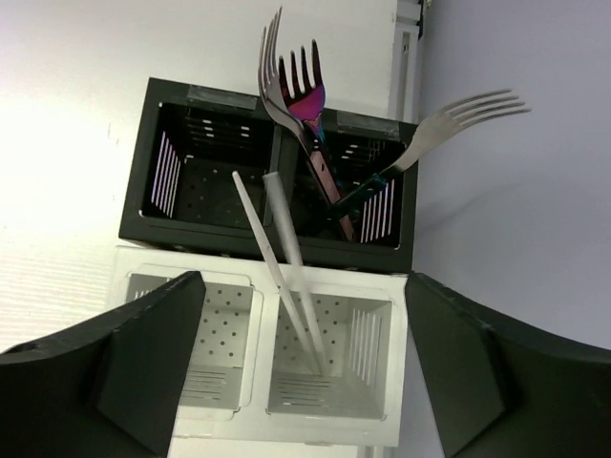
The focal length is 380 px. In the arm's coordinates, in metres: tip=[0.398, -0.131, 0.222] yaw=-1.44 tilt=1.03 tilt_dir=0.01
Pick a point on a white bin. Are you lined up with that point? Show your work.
White bin: at (287, 427)
Spot straight below the gripper: (278, 283)
Offset right in the picture: about 0.008 m
Offset up in the picture: about -0.087 m
Picture right, in the arm's axes = (cos(yaw), sin(yaw)) = (cos(-1.44), sin(-1.44)) = (0.130, -0.991)
Picture up, in the arm's axes = (-sin(yaw), cos(yaw)) = (0.991, 0.130)
Move = offset right * picture right + offset up * picture up = 0.008 * (0.130, -0.991) + (-0.087) * (0.991, 0.130) = (-0.085, -0.019) m
New position = tip + move = (0.398, -0.131) + (-0.085, -0.019) = (0.313, -0.150) m
Length of the move = sqrt((-0.085)^2 + (-0.019)^2) = 0.087 m
Lined up (within 0.02 m)? 0.087 >= 0.02, so no
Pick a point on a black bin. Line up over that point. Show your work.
Black bin: at (138, 172)
Spot straight below the gripper: (278, 283)
Offset right in the picture: about -0.086 m
Offset up in the picture: about 0.068 m
Picture right, in the arm's axes = (cos(yaw), sin(yaw)) = (cos(-1.44), sin(-1.44)) = (0.130, -0.991)
Picture up, in the arm's axes = (-sin(yaw), cos(yaw)) = (0.991, 0.130)
Move = offset right * picture right + offset up * picture up = -0.086 * (0.130, -0.991) + 0.068 * (0.991, 0.130) = (0.056, 0.094) m
New position = tip + move = (0.398, -0.131) + (0.056, 0.094) = (0.454, -0.037) m
Length of the move = sqrt(0.056^2 + 0.094^2) = 0.109 m
Already lined up (within 0.02 m)? 0.109 >= 0.02, so no
